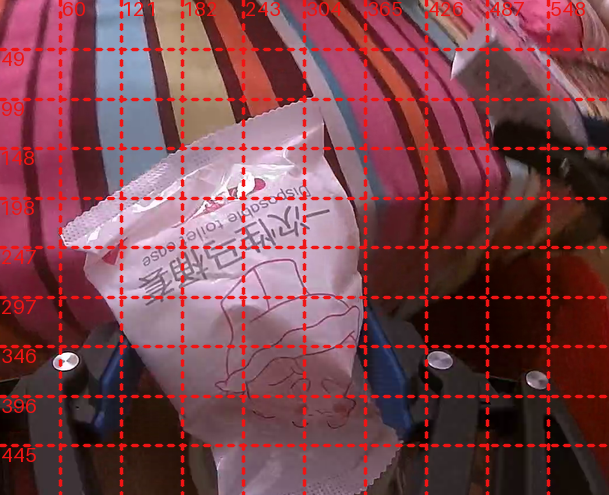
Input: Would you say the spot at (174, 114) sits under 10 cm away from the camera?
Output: no
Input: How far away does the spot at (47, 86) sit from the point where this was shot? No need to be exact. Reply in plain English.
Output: Seen from the camera, the spot at (47, 86) lies at a depth of 14 cm.
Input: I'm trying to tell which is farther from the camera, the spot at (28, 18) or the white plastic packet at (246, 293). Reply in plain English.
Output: Between the white plastic packet at (246, 293) and the spot at (28, 18), the one that lies farther from the camera is the spot at (28, 18).
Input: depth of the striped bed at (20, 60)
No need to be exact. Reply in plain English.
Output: Measured from the camera, the striped bed at (20, 60) is 14 cm away.
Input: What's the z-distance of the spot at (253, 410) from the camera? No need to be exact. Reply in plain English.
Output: From the viewpoint of this photo, the spot at (253, 410) is 9 cm away.
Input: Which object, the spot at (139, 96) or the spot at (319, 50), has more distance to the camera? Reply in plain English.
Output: Between the spot at (319, 50) and the spot at (139, 96), the one that lies farther from the camera is the spot at (319, 50).
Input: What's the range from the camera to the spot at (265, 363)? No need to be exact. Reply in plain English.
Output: Looking through the camera, the spot at (265, 363) is about 8 cm away.
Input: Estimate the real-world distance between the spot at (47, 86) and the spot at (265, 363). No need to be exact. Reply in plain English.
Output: From the spot at (47, 86) to the spot at (265, 363) it is 18 cm.
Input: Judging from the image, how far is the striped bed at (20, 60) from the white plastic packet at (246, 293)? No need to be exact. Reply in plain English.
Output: The direct distance between the striped bed at (20, 60) and the white plastic packet at (246, 293) works out to 20 cm.
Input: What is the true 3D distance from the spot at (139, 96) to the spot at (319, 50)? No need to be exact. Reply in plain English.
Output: The estimated distance from the spot at (319, 50) to the spot at (139, 96) is 12 cm.
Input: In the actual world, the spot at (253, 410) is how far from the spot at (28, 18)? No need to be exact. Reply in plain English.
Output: The straight-line distance between the spot at (253, 410) and the spot at (28, 18) is 26 cm.
